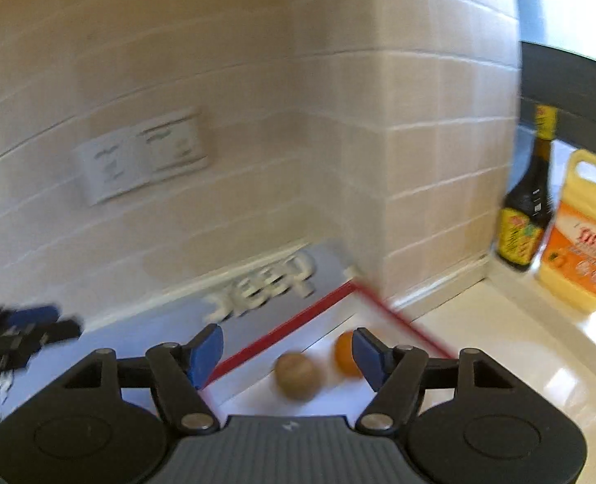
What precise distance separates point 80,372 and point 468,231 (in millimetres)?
469

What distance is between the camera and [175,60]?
31.7cm

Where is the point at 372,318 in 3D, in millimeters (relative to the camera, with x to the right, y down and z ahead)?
(92, 94, 364)

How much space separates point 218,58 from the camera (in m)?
0.340

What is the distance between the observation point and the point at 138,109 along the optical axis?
327mm

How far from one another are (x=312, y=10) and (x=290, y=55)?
0.097m

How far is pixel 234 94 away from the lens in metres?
0.374

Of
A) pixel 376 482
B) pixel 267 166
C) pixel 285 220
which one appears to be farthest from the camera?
pixel 285 220

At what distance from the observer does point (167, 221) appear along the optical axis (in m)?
0.418

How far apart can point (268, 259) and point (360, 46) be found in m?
0.357

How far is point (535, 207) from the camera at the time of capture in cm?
35.6

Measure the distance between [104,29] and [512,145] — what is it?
1.905 feet

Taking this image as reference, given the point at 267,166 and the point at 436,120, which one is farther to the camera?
the point at 267,166

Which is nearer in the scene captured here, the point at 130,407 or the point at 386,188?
the point at 130,407

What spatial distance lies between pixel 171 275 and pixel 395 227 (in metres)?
0.344

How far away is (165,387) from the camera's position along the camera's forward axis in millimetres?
65

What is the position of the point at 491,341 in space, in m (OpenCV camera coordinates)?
(0.285, 0.142, 0.368)

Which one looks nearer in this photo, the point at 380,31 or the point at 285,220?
the point at 380,31

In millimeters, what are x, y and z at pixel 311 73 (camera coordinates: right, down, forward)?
(18, -212, 344)

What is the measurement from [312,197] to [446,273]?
0.241 metres

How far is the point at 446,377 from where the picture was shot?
7.9cm

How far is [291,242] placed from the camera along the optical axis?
1.744ft

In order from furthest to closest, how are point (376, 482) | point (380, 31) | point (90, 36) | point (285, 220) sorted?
point (285, 220) > point (90, 36) > point (380, 31) > point (376, 482)
